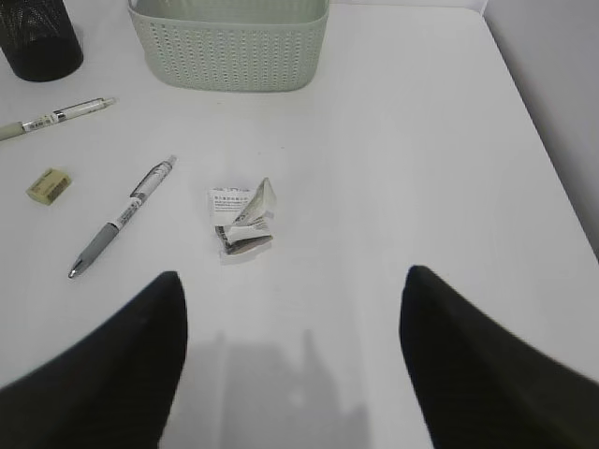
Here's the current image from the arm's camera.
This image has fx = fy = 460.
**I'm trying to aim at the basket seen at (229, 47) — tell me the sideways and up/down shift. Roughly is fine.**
6cm left, 3cm up

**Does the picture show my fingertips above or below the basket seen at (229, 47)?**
below

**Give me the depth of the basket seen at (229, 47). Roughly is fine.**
47cm

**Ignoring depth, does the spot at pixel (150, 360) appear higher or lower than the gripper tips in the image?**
lower

